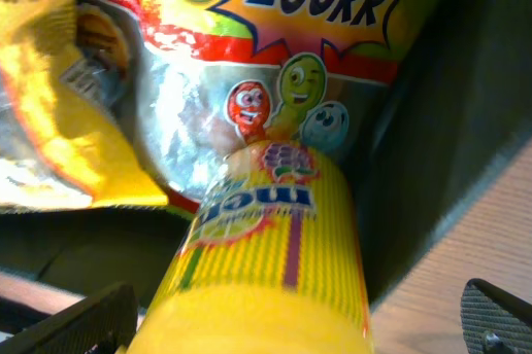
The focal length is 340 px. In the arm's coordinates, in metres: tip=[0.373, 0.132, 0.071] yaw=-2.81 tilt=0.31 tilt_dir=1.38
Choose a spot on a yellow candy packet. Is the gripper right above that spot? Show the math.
Yellow candy packet: pixel (54, 161)
Where the gripper would land: (323, 147)
Gap right in the image ≈ -0.077 m
Gap up in the image ≈ 0.029 m (as if seen from straight overhead; perspective puts the point's pixel below the landing spot)
Image right, in the arm's axes = (cos(yaw), sin(yaw)) = (cos(-2.81), sin(-2.81)) = (-0.946, -0.326)
Image up, in the arm's axes = (-sin(yaw), cos(yaw)) = (0.326, -0.946)
Move = gap right × image right + gap up × image up = -0.077 × (-0.946, -0.326) + 0.029 × (0.326, -0.946) = (0.082, -0.002) m
Target = tip + move = (0.373, 0.132) + (0.082, -0.002) = (0.455, 0.130) m
Distance to move = √(0.082² + (-0.002)²) = 0.082 m
Lined up (within 0.02 m)? 0.082 ≥ 0.02, so no
